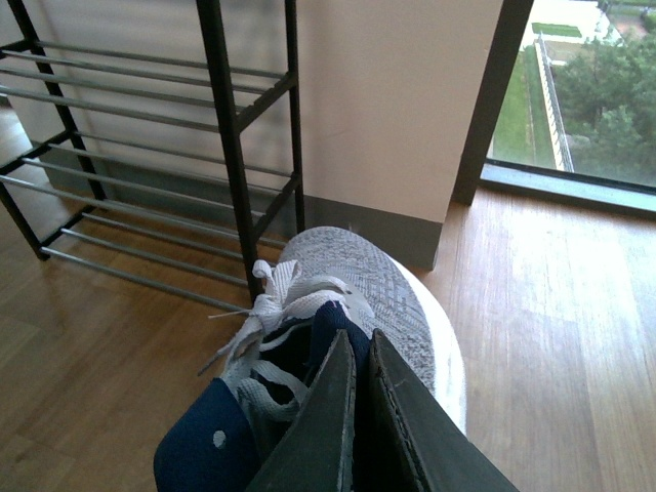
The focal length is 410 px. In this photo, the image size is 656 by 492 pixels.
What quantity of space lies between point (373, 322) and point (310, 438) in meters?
0.07

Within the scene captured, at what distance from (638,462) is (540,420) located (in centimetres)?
12.9

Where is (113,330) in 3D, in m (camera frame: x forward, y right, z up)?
(0.778, -0.412, -0.152)

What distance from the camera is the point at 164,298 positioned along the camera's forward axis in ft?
2.79

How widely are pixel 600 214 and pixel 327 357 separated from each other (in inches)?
43.07

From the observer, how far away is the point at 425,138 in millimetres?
649

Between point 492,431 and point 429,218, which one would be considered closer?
point 492,431

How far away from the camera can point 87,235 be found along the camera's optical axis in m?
0.96

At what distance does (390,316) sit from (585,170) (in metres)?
1.15

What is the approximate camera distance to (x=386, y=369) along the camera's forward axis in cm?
8.0

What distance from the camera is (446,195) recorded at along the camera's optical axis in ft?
2.41

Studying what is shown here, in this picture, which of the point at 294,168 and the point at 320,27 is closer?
the point at 320,27

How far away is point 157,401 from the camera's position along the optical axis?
65.2 centimetres

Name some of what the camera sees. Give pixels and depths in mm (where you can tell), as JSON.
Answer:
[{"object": "grey sneaker", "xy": [359, 282], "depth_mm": 155}, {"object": "rack", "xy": [220, 134]}]

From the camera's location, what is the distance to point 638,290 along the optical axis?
0.81 meters

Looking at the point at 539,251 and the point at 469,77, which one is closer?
the point at 469,77

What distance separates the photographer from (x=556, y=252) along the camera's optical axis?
0.87 meters

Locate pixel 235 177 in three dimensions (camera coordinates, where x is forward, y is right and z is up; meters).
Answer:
(0.522, -0.119, 0.094)
